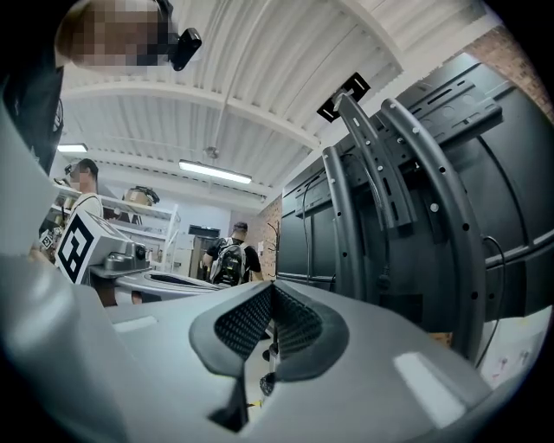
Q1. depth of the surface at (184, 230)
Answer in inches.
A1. That's 117.4 in.

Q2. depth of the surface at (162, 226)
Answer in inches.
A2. That's 77.5 in.

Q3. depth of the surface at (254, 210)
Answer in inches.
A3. That's 119.6 in.

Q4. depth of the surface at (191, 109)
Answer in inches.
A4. That's 45.1 in.

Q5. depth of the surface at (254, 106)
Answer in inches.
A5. That's 47.0 in.

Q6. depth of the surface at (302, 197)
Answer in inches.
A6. That's 18.9 in.

